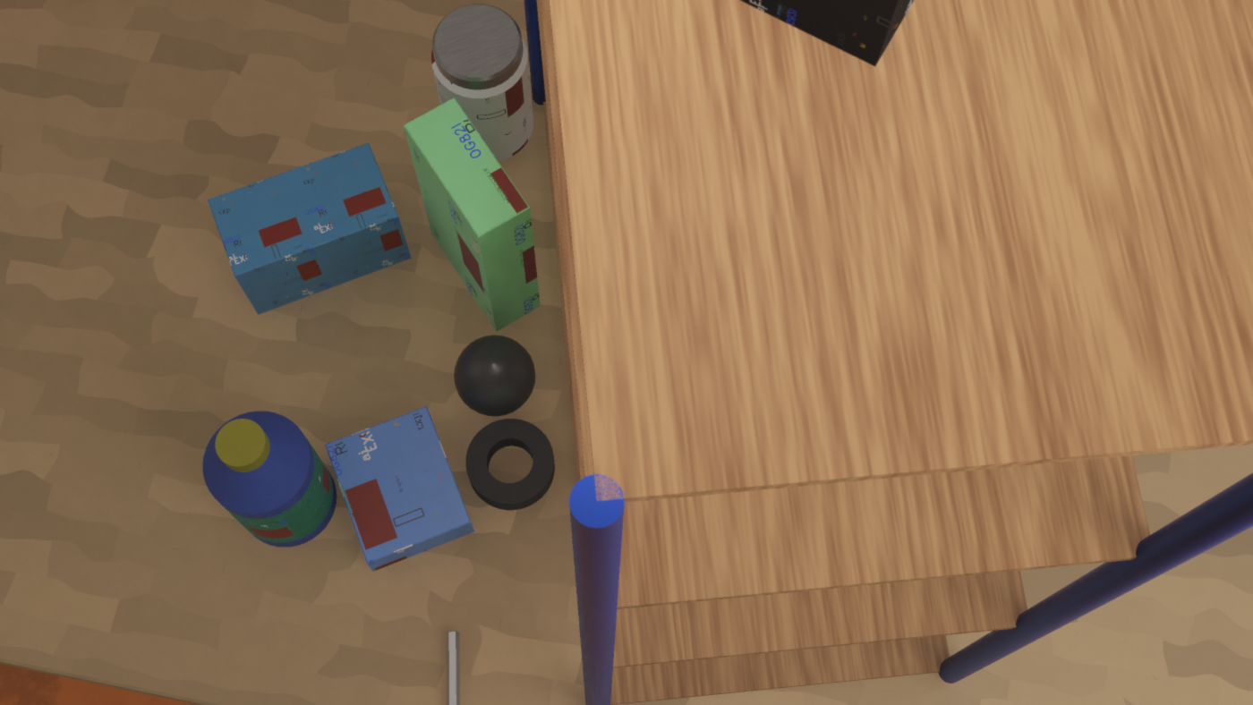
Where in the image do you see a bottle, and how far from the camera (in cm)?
(269, 479), 88.1 cm

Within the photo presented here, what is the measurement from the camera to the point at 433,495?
3.175 ft

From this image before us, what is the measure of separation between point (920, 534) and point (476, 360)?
43.6 centimetres

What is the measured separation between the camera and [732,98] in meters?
0.468

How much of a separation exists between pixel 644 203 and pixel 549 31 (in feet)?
0.862

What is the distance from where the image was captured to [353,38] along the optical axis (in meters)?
1.121

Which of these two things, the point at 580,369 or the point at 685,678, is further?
the point at 685,678

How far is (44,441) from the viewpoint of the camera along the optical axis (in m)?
1.006

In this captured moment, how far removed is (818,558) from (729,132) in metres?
0.218

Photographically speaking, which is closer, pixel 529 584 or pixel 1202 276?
pixel 1202 276

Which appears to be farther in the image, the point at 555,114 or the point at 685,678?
the point at 685,678

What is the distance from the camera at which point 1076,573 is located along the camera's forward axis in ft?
3.238

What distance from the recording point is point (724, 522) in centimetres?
61.0

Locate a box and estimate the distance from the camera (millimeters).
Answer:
(310, 228), 985 millimeters

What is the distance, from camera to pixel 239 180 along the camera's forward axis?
1078 mm

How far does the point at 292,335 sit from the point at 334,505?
13.3 centimetres

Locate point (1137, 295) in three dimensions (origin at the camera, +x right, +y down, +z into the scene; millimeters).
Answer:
(159, -18, 447)

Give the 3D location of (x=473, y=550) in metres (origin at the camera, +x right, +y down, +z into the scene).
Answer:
(-0.106, 0.136, 0.985)

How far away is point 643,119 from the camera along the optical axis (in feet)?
1.525
